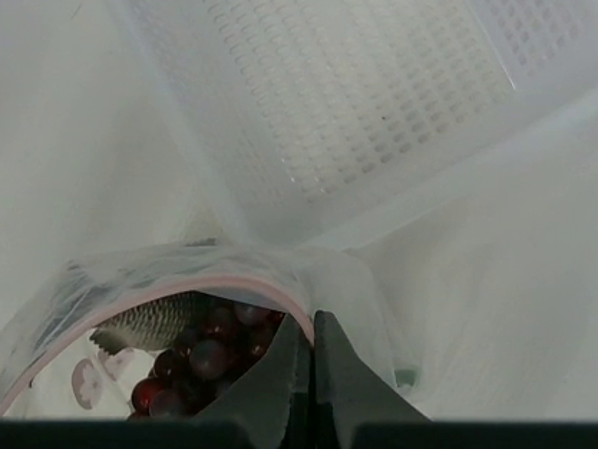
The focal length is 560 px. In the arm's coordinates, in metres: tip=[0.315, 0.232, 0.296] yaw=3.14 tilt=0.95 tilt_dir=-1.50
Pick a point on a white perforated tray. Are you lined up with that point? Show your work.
White perforated tray: pixel (346, 50)
Going straight down, the gripper lands at: (354, 303)
Gap right in the picture: about -0.004 m
Gap up in the picture: about 0.193 m
Picture right, in the arm's axes = (cos(yaw), sin(yaw)) = (cos(3.14), sin(3.14)) = (-1.000, 0.002)
Picture up, in the arm's axes = (-sin(yaw), cos(yaw)) = (-0.002, -1.000)
Move = gap right * picture right + gap up * picture up = -0.004 * (-1.000, 0.002) + 0.193 * (-0.002, -1.000) = (0.004, -0.193) m
New position = tip + move = (0.315, 0.232) + (0.004, -0.193) = (0.319, 0.039) m
Length of the move = sqrt(0.004^2 + (-0.193)^2) = 0.193 m
Lined up (within 0.02 m)? 0.193 >= 0.02, so no
